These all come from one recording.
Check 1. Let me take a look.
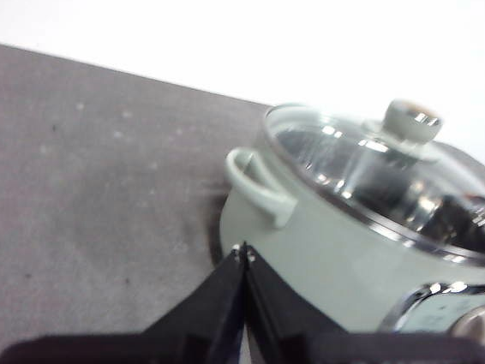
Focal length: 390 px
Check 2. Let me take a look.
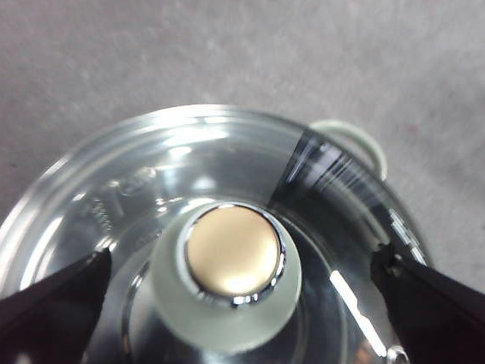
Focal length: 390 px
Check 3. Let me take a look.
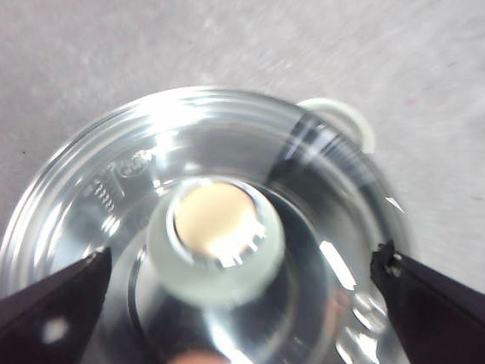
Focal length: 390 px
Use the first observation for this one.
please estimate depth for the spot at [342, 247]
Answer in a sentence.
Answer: I'd estimate 26.4 cm.
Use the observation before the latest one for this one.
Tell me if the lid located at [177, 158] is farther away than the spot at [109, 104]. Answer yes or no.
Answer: no
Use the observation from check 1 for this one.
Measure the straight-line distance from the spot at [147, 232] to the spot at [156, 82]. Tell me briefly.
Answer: Looks like 46.6 cm.
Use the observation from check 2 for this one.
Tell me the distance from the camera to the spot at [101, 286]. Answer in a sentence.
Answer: The spot at [101, 286] sits about 12.3 cm away.
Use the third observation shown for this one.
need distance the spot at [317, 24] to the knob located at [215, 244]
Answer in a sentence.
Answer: They're about 42.9 cm apart.
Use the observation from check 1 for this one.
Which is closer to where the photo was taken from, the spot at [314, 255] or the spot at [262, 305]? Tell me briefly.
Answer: Should be the spot at [262, 305].
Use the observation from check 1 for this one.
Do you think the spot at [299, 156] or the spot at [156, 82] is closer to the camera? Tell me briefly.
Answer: The spot at [299, 156], I think.
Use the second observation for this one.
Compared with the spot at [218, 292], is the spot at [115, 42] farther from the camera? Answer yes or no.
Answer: yes
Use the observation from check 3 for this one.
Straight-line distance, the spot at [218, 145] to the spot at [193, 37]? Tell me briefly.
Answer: ~25.3 cm
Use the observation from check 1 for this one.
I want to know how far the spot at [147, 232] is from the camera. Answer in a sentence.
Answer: It's roughly 39.0 cm from the lens.
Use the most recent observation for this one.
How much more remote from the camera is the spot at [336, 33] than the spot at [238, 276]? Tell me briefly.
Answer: Around 31.3 cm deeper.
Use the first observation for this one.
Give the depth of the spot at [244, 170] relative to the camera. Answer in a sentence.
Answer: The depth is 33.3 cm.
